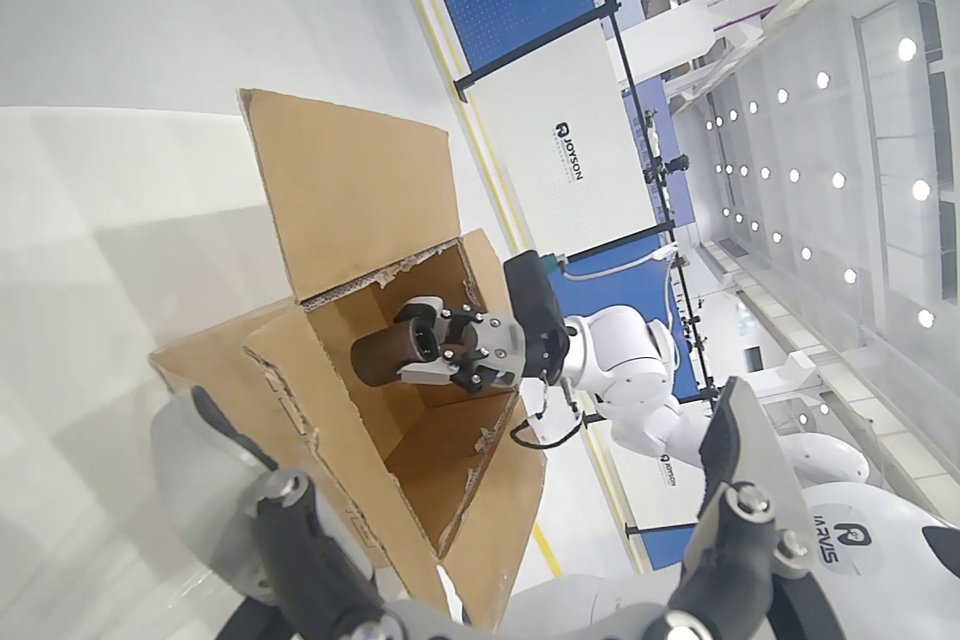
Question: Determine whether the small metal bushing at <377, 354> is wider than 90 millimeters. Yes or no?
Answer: no

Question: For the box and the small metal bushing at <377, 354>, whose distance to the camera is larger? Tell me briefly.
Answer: the box

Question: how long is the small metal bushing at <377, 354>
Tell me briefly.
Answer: Maybe 86 millimeters.

